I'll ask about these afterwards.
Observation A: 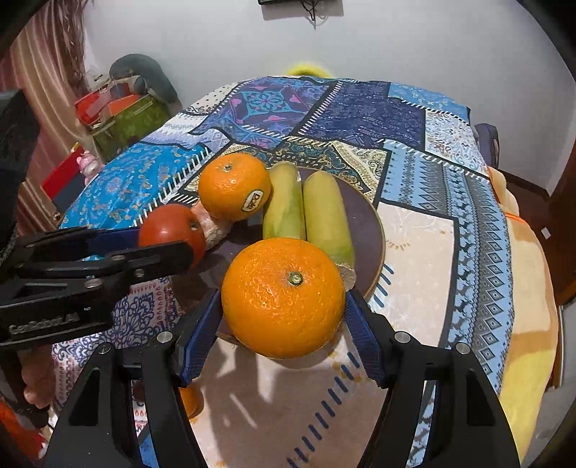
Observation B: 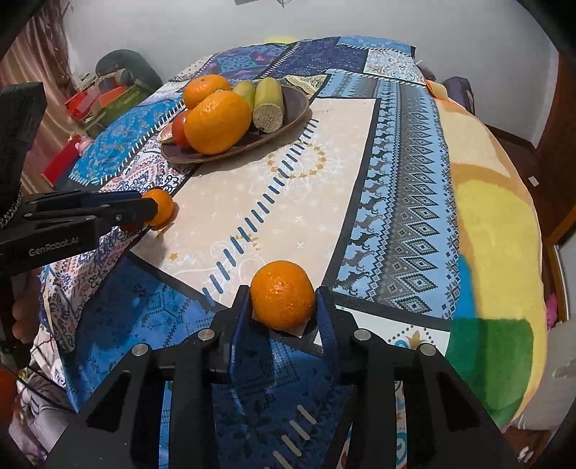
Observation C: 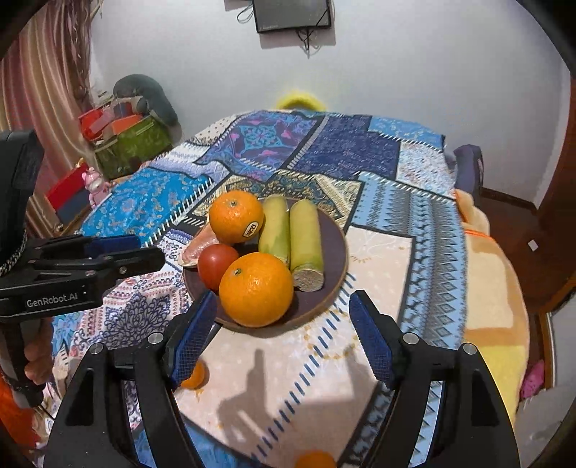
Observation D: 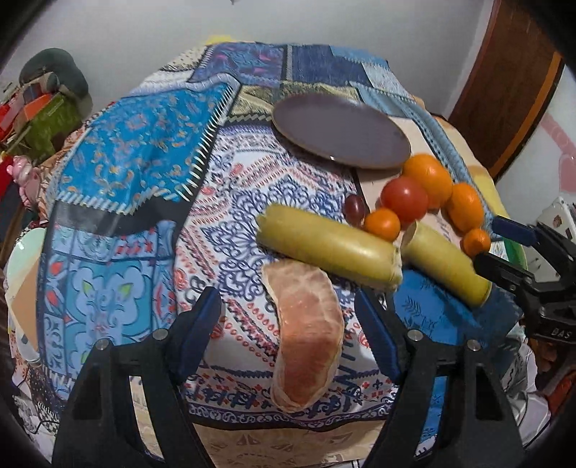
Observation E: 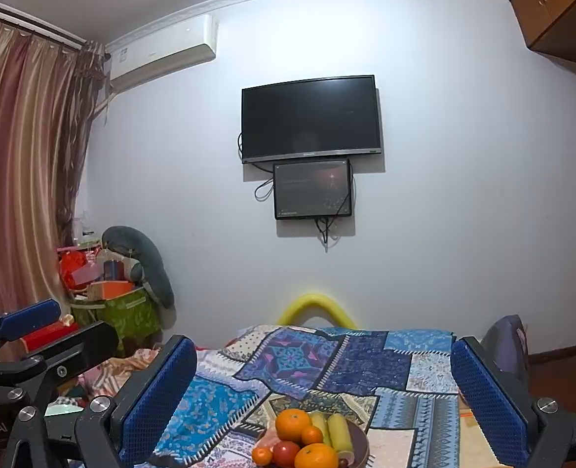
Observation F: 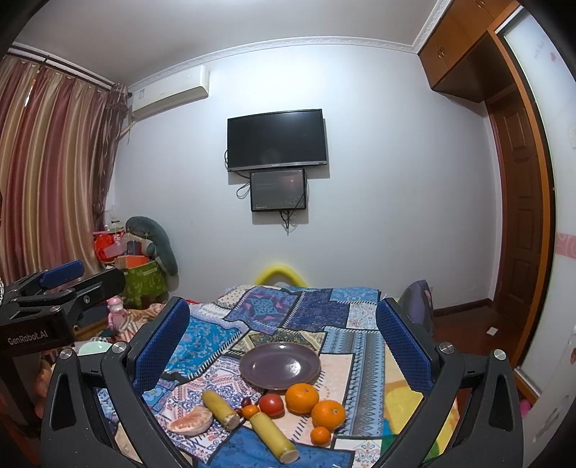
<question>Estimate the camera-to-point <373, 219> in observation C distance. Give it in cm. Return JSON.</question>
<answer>{"result_cm": 29.4}</answer>
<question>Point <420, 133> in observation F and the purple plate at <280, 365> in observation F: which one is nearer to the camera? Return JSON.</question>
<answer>{"result": "purple plate at <280, 365> in observation F"}</answer>
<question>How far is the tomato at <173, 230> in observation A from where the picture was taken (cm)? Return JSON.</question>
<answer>{"result_cm": 12.6}</answer>
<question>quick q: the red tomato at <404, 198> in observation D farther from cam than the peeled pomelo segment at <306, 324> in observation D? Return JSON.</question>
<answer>{"result": true}</answer>
